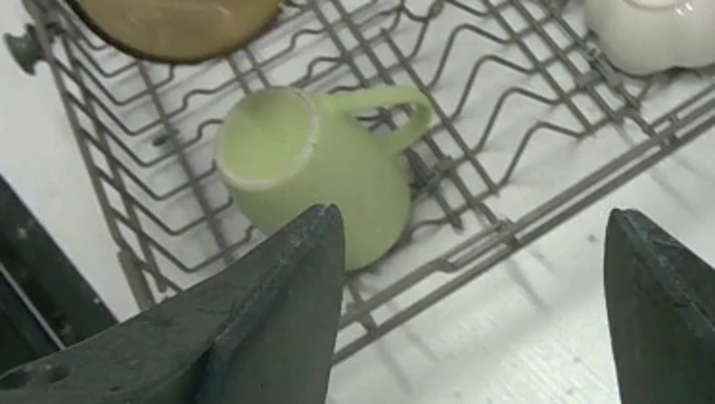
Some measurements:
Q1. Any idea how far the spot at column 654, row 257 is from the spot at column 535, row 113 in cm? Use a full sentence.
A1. The segment joining the spot at column 654, row 257 and the spot at column 535, row 113 has a length of 41.4 cm.

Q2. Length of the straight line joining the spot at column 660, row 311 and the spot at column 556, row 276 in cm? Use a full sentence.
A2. The spot at column 660, row 311 and the spot at column 556, row 276 sit about 37.6 cm from each other.

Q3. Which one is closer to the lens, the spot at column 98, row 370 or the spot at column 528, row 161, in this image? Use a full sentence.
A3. Between the spot at column 98, row 370 and the spot at column 528, row 161, the one closer to the camera is the spot at column 98, row 370.

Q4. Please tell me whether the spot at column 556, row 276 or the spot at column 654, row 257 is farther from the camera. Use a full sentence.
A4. Comparing the spot at column 556, row 276 with the spot at column 654, row 257, the object at greater depth is the spot at column 556, row 276.

